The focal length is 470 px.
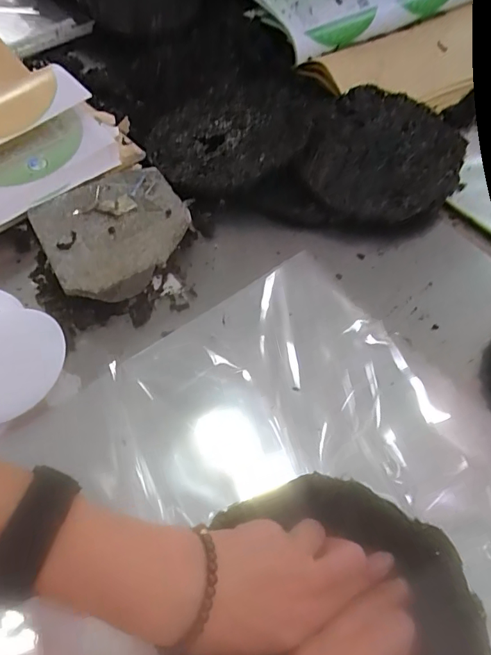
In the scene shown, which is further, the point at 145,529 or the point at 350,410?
the point at 350,410

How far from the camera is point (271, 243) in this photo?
0.503 metres

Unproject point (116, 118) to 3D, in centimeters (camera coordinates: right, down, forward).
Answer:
(-16.0, -26.1, 58.3)

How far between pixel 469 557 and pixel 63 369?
354 mm

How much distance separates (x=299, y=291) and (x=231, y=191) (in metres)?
0.140

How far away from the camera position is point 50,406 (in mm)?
411

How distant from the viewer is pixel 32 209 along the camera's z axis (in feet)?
1.642

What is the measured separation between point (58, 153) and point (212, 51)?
279 mm

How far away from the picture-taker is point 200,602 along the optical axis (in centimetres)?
23.8

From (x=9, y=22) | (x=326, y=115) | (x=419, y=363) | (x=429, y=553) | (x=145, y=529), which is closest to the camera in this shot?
(x=145, y=529)

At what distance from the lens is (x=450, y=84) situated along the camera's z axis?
2.031 ft

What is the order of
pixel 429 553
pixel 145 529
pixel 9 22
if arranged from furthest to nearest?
1. pixel 9 22
2. pixel 429 553
3. pixel 145 529

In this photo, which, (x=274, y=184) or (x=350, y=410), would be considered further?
(x=274, y=184)

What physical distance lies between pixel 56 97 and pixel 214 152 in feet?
0.606

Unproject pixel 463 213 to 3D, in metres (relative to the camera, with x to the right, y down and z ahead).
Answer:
(0.236, -0.123, 0.505)

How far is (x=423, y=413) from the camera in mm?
399

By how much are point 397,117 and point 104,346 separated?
0.429 m

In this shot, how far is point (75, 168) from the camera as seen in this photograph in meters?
0.518

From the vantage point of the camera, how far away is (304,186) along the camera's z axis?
19.98 inches

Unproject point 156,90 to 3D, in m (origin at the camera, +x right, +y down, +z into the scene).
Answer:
(-0.124, -0.331, 0.651)

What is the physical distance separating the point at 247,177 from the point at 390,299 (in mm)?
203

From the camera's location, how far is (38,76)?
1.806ft

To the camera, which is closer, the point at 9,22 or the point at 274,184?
the point at 274,184
